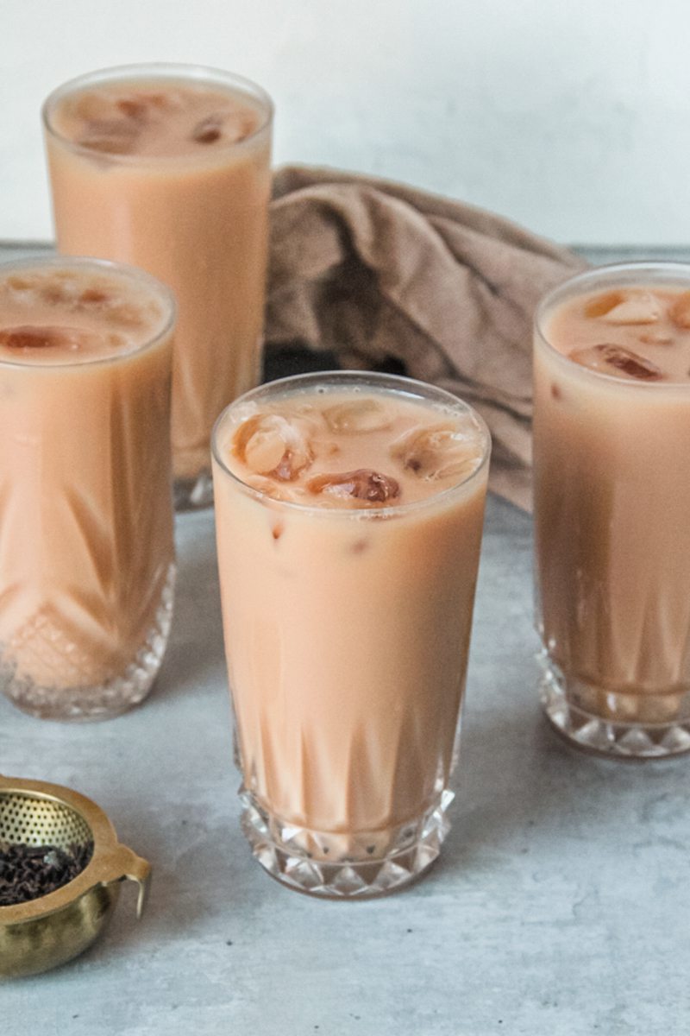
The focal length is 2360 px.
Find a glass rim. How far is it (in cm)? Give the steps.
Pixel: (364, 380)
Edge pixels: (211, 440), (491, 439)
Apparent size = sqrt((491 - 211)^2 + (440 - 439)^2) = 280 px
True size ≈ 8.0 cm
Distance from the camera = focal length * true size / apparent size = 2360 * 8.0 / 280 = 67.4 cm
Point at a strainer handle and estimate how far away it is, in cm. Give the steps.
Pixel: (131, 872)
Edge pixels: (115, 846), (145, 905)
Apparent size = sqrt((145 - 115)^2 + (905 - 846)^2) = 66 px
True size ≈ 1.8 cm
Distance from the camera = focal length * true size / apparent size = 2360 * 1.8 / 66 = 64.4 cm
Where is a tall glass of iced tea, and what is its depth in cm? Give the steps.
Pixel: (346, 616)
Edge pixels: (341, 894), (349, 376)
Apparent size = sqrt((349 - 341)^2 + (894 - 376)^2) = 518 px
True size ≈ 14.4 cm
Distance from the camera = focal length * true size / apparent size = 2360 * 14.4 / 518 = 65.6 cm
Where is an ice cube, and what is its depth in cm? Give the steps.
Pixel: (439, 451)
Edge pixels: (391, 451), (482, 451)
Apparent size = 482 - 391 = 91 px
True size ≈ 2.5 cm
Distance from the camera = focal length * true size / apparent size = 2360 * 2.5 / 91 = 64.8 cm
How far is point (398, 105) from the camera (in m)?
1.009
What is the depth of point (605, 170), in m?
1.034
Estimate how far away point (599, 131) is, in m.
1.020
